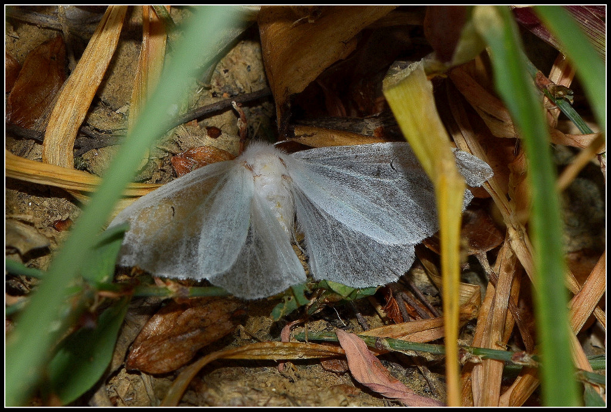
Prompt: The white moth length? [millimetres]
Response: Probably 46 millimeters.

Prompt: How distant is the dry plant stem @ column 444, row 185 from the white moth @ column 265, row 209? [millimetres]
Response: roughly 33 millimeters

